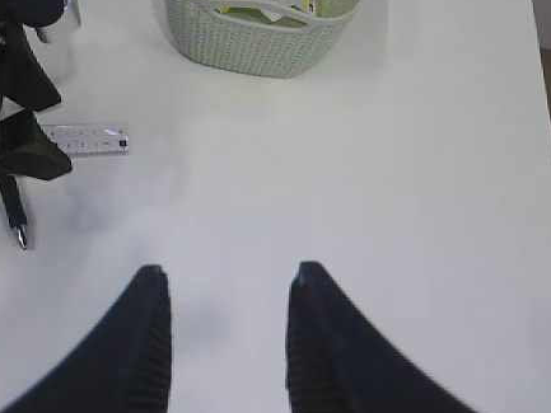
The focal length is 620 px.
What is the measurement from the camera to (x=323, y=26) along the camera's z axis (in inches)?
17.16

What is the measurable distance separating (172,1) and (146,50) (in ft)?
0.228

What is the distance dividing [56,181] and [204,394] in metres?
0.178

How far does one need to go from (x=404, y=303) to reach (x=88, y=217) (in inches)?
9.04

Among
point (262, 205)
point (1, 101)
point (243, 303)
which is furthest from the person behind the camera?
point (262, 205)

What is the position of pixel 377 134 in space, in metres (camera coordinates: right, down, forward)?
(0.083, -0.059, 0.514)

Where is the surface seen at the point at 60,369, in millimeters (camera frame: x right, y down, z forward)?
(-28, 21, 82)

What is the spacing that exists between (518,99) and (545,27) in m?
1.132

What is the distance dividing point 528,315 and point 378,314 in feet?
0.371

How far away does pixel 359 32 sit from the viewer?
556 mm

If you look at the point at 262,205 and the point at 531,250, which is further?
the point at 531,250

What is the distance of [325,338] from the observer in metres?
0.091

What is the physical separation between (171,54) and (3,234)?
0.196 metres

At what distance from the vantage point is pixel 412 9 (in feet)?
1.906

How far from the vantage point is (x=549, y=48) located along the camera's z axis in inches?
63.84

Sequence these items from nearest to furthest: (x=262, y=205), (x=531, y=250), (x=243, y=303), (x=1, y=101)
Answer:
(x=1, y=101), (x=243, y=303), (x=262, y=205), (x=531, y=250)

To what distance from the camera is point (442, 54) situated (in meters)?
0.565

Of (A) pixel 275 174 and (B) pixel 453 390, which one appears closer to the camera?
(B) pixel 453 390

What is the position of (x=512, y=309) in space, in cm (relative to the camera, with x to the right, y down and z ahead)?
(16.9, 7.3, 47.4)

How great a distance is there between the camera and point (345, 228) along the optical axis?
1.547 ft

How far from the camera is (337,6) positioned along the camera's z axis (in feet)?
1.688

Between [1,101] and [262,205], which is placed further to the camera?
[262,205]

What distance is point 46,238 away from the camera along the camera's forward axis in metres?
0.419
